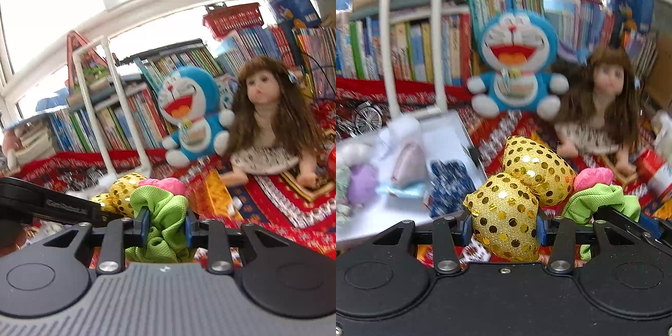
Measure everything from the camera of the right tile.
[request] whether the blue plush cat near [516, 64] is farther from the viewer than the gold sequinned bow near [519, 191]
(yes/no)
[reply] yes
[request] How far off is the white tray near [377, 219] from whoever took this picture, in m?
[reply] ~0.237 metres
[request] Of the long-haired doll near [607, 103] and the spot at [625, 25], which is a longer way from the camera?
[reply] the spot at [625, 25]
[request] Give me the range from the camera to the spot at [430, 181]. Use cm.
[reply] ~26.5 centimetres
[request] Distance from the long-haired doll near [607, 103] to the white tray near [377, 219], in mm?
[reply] ~465 millimetres
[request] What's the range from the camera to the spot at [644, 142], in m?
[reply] ~0.442 metres
